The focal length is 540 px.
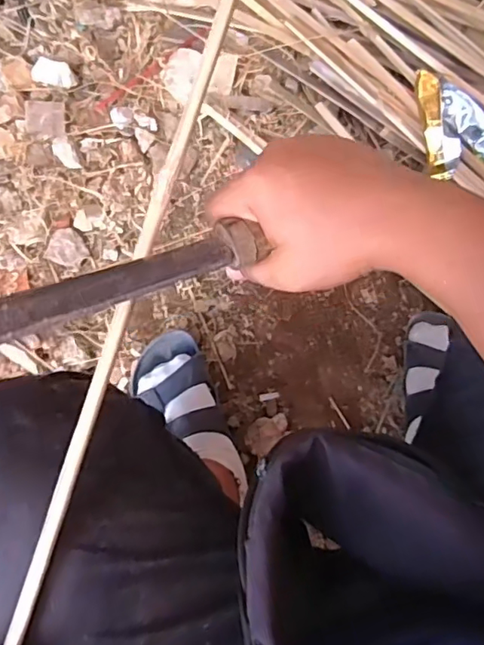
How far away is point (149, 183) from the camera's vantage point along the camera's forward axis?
0.795 m

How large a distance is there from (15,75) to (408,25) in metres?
0.579

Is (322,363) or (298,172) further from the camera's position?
(322,363)

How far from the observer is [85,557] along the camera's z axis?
0.346 metres

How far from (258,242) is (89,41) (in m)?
0.652

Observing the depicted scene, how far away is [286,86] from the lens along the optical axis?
76.8 cm

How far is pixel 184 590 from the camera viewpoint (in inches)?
14.55

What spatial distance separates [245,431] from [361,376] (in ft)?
0.586

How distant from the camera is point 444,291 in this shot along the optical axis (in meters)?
0.275

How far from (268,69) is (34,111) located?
0.353m

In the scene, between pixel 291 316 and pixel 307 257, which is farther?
pixel 291 316

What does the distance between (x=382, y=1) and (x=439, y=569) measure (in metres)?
0.716

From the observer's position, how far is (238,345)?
0.784m

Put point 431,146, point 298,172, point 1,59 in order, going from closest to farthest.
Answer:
point 298,172 → point 431,146 → point 1,59

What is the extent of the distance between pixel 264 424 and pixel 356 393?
136 mm

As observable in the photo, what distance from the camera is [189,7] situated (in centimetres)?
78.2

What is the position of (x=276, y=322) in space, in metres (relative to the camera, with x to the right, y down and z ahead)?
(0.053, -0.004, 0.785)

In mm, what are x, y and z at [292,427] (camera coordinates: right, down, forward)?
(72, 138, 756)

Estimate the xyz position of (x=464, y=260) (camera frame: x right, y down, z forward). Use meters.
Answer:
(0.113, -0.032, 0.263)

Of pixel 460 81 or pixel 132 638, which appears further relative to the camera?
pixel 460 81

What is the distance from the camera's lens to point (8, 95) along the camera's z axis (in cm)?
76.3

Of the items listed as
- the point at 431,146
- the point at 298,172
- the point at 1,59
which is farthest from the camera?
the point at 1,59

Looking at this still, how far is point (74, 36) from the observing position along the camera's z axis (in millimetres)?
768
